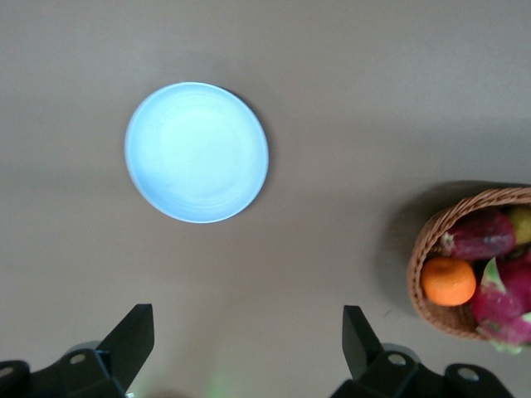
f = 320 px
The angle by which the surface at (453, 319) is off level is 56 degrees.
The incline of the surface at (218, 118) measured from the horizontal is 4 degrees.
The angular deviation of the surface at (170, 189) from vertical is 73 degrees.
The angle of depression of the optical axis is 72 degrees.
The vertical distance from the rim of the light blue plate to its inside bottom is 2.0 cm.
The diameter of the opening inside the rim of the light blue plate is 18.9 cm.
